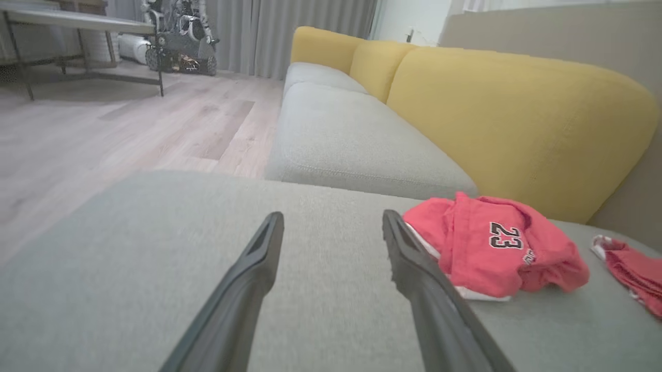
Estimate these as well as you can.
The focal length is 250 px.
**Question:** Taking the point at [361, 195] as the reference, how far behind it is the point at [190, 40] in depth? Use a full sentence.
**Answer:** Seen from the camera, the point at [190, 40] lies further off than the point at [361, 195] by about 2.19 m.

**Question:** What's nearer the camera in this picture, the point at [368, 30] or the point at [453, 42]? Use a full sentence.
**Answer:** In this photo, of the point at [368, 30] and the point at [453, 42], the one closer to the camera is the point at [453, 42].

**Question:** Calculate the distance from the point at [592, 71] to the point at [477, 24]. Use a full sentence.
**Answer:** The point at [477, 24] lies at a distance from the point at [592, 71] of about 1.00 m.

